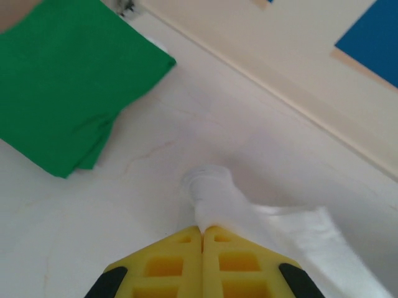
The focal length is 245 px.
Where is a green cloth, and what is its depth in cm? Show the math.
Position in the image: (62, 81)
Edge pixels: (10, 144), (116, 14)
Apparent span = √((116 - 10)² + (144 - 14)²) = 168 px
Real span ≈ 19.8 cm
Distance from the camera = focal length × real span / apparent span = 245 × 19.8 / 168 = 28.9 cm
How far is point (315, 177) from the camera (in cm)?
41.8
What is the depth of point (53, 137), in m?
0.248
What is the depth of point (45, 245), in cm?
25.1
